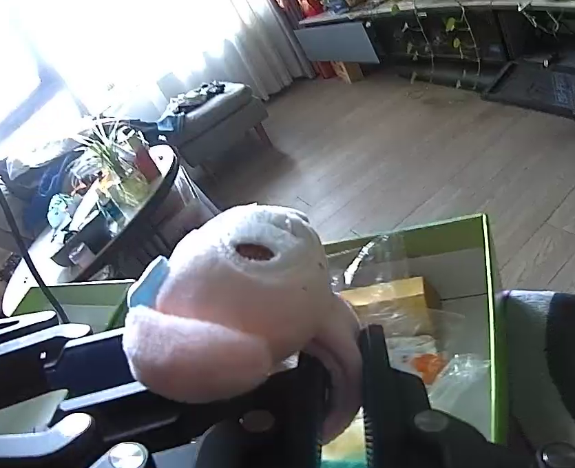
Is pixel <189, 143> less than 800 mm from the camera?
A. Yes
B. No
B
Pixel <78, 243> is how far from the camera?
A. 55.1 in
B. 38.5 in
B
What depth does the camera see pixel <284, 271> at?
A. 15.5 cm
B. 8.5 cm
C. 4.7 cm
B
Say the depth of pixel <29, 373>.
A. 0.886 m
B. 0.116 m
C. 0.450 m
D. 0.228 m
B
